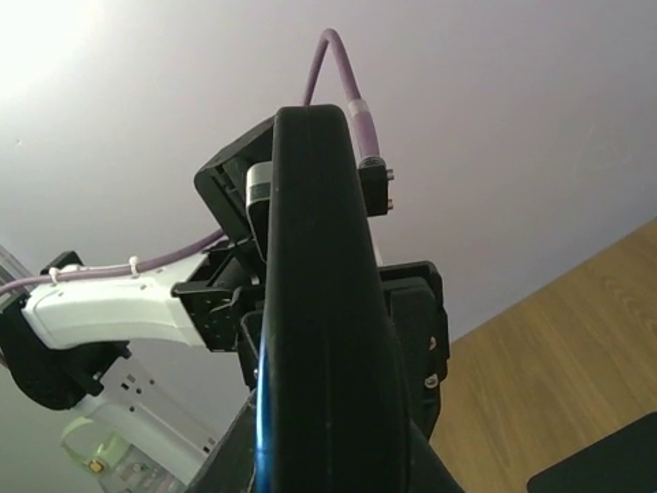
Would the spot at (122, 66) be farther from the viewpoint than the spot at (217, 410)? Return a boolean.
False
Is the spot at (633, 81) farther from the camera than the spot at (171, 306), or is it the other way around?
The spot at (633, 81)
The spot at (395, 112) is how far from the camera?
726 mm
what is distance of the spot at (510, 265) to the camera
810 mm
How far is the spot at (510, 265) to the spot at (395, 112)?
292 mm
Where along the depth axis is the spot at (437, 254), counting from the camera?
807 mm
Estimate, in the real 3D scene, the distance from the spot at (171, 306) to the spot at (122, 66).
460 mm
